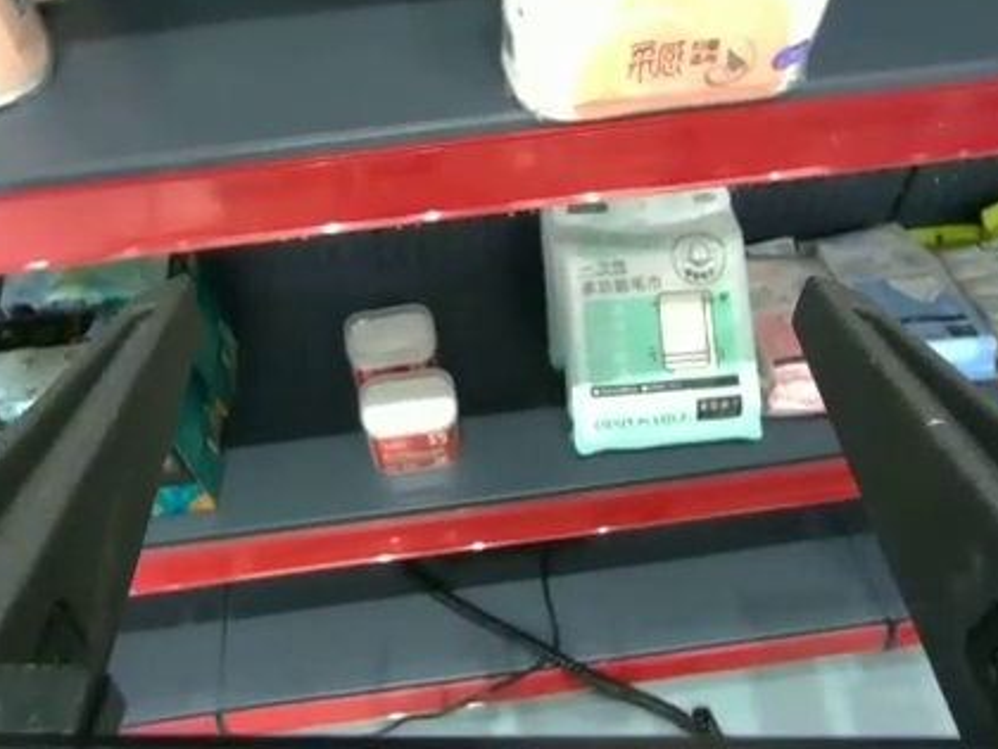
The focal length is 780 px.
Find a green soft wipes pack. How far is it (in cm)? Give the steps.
Location: (642, 253)
Edge pixels: (558, 334), (749, 312)
Apparent size = √((749 - 558)² + (334 - 312)²) = 192 px
Physical size ≈ 17.6 cm
Distance = focal length × physical size / apparent size = 780 × 17.6 / 192 = 71.5 cm
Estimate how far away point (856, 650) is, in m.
0.994
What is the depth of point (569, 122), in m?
0.391
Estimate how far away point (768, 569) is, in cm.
101.2
